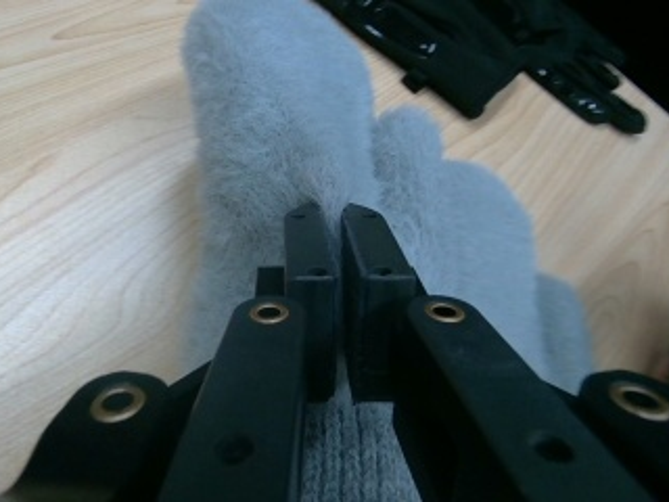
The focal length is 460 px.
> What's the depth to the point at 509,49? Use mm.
around 332 mm
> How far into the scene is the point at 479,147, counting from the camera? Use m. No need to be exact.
around 0.30 m
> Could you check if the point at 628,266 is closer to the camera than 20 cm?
no
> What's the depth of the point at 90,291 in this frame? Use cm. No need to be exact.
around 17 cm
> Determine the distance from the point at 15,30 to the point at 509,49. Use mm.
around 308 mm
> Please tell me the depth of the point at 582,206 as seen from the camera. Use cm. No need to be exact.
around 31 cm
